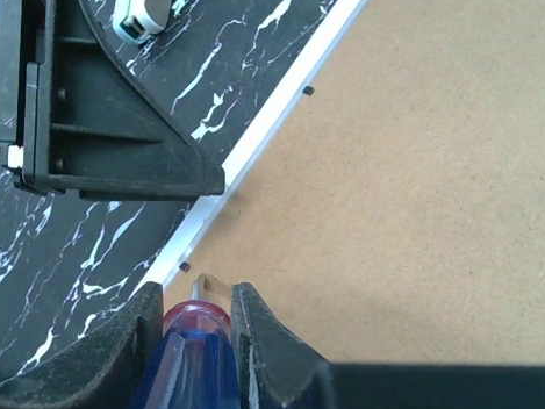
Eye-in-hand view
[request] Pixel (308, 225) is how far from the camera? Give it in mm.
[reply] 228 mm
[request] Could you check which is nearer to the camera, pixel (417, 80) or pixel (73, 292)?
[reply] pixel (417, 80)
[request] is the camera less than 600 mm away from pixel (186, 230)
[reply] yes
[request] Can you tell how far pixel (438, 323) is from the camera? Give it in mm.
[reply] 178 mm
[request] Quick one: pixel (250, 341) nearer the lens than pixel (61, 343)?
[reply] yes
